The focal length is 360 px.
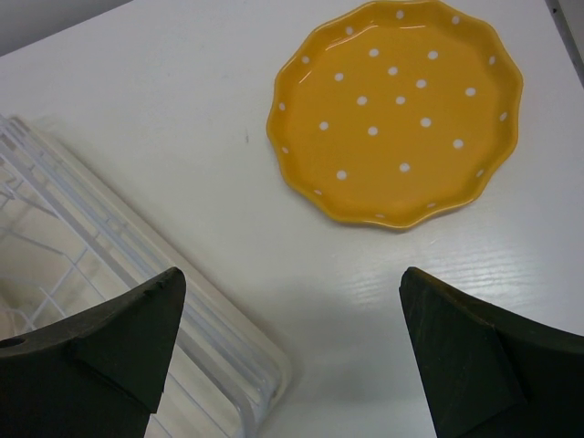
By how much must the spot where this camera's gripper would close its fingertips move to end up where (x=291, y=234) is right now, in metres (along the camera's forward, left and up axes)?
(0.123, -0.001, 0.016)

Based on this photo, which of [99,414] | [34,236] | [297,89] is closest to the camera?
[99,414]

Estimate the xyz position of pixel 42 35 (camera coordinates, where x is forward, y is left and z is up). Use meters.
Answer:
(0.465, 0.330, 0.250)

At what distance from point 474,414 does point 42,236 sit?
0.37 m

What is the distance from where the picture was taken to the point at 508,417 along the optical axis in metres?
0.07

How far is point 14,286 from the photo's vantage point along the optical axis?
0.32 meters

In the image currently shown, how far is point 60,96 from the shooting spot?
0.36 m

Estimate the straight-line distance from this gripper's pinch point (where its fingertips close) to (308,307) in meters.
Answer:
0.12

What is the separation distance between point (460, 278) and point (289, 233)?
0.12 meters

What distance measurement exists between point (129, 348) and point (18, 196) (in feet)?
1.09

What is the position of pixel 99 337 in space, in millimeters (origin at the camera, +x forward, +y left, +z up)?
(84, 46, -27)

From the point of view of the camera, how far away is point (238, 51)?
1.057ft

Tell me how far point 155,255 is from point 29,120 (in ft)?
0.75

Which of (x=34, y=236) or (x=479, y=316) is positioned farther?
(x=34, y=236)

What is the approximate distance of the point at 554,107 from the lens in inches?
9.75

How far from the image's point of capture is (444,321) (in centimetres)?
10.4

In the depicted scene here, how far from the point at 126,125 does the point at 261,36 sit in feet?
0.49

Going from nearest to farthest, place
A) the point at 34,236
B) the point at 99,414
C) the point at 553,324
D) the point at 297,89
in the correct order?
the point at 99,414
the point at 553,324
the point at 297,89
the point at 34,236

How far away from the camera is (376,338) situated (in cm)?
24.1

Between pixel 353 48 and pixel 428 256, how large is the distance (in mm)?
173

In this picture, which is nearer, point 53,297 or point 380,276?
point 380,276

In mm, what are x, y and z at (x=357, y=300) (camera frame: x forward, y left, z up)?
(249, -45, -54)

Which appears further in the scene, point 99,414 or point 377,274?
point 377,274

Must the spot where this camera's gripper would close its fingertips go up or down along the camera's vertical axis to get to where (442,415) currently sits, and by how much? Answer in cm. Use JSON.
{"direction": "down", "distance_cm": 3.5}

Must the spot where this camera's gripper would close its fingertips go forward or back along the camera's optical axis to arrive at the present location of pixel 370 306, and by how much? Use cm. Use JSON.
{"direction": "forward", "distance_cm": 9.8}

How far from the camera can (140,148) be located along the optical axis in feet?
1.06

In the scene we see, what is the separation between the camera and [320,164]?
10.63 inches
